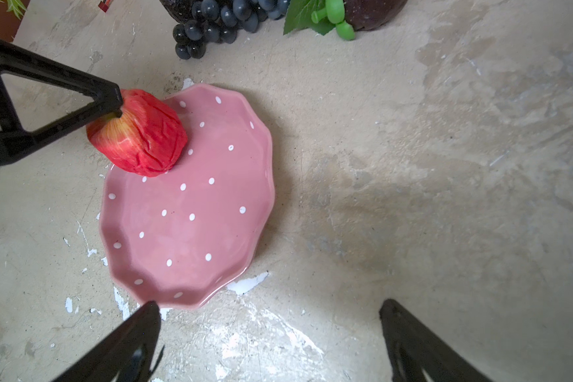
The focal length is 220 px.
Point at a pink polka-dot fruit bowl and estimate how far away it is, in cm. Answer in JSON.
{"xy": [182, 222], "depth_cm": 21.1}
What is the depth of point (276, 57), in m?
0.227
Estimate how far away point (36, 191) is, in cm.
33.3
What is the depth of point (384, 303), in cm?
9.3
